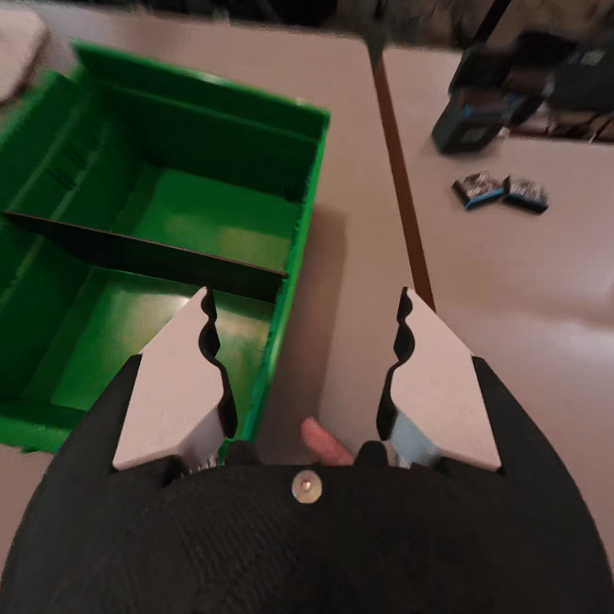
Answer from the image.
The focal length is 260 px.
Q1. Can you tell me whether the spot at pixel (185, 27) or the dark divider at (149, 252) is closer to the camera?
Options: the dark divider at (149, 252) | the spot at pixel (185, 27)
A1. the dark divider at (149, 252)

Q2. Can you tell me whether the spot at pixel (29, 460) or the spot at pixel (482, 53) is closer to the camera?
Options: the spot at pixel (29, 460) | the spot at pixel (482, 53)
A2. the spot at pixel (29, 460)

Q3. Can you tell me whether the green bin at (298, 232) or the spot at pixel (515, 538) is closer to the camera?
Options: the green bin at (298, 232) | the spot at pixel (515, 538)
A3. the spot at pixel (515, 538)

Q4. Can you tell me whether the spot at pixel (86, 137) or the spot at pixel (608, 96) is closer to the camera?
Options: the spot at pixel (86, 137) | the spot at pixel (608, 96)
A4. the spot at pixel (86, 137)

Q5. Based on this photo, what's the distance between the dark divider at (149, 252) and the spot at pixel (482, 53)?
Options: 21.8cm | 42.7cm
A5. 42.7cm

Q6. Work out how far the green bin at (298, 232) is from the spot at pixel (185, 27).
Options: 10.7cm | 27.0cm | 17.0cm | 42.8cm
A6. 42.8cm

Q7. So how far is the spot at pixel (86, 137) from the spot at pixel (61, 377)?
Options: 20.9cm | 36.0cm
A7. 20.9cm

